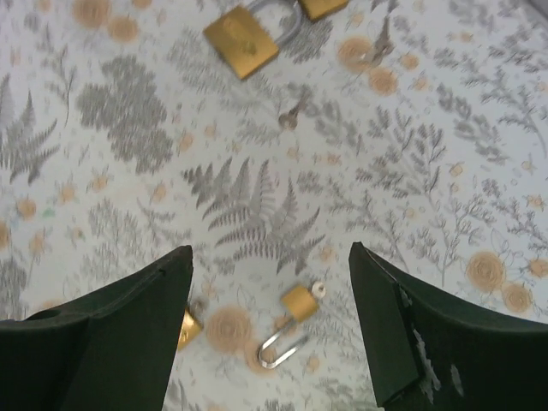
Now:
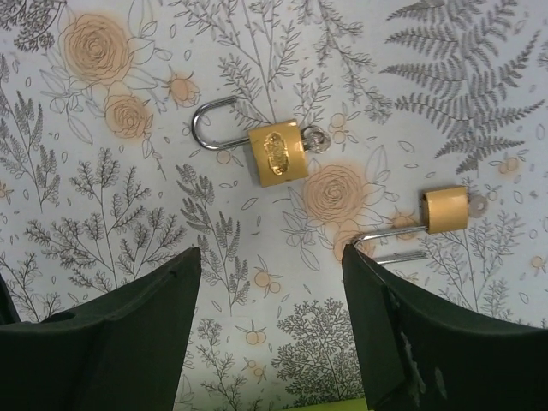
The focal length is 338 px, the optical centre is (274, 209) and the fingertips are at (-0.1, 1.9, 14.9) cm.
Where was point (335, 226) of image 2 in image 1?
[241, 350]
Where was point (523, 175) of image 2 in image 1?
[339, 253]
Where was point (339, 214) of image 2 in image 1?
[239, 340]
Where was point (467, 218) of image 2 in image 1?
[315, 301]
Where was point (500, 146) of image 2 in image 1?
[312, 245]
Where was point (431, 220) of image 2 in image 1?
[294, 313]
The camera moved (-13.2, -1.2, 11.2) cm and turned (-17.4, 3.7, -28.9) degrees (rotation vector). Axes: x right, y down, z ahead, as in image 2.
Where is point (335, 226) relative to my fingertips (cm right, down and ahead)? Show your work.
In image 1: (241, 350)
Lens distortion: small
Without the rotation = (241, 350) rotated by (17.4, -3.7, 28.9) degrees = (186, 209)
Disparity in x = 186 − 335 = -149 px
Pixels from centre = 186 − 274 = -88 px
Depth = (focal length × move right − pixels from centre × move ahead) ÷ disparity = (338 × (-13.2) − (-88) × 11.2) ÷ (-149) = (-4461.6 − (-985.6)) ÷ (-149) = -3476 ÷ (-149) = 23.3 cm
Right of the camera = (x − centre x) × depth ÷ focal length = (335 − 274) × 23.3 ÷ 338 = 4.2 cm
Down from the camera = (y − centre y) × depth ÷ focal length = (226 − 209) × 23.3 ÷ 338 = 1.2 cm
From the fingertips = (right, down, depth) − fingertips = (4.2, 1.2, 23.3) − (-0.1, 1.9, 14.9) = (4.3, -0.7, 8.4) cm
Would the fingertips close on that exact spot? no
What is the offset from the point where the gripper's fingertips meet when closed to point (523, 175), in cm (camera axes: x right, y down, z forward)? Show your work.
In image 1: (339, 253)
Lens distortion: small
Without the rotation = (339, 253) rotated by (17.4, -3.7, 28.9) degrees = (313, 174)
Disparity in x = 313 − 523 = -210 px
Pixels from centre = 313 − 274 = 39 px
Depth = (focal length × move right − pixels from centre × move ahead) ÷ disparity = (338 × (-13.2) − 39 × 11.2) ÷ (-210) = (-4461.6 − 436.8) ÷ (-210) = -4898.4 ÷ (-210) = 23.3 cm
Right of the camera ≈ 17.5 cm
Down from the camera ≈ -2.3 cm
From the fingertips = (right, down, depth) − fingertips = (17.5, -2.3, 23.3) − (-0.1, 1.9, 14.9) = (17.6, -4.2, 8.4) cm
Would the fingertips close on that exact spot? no
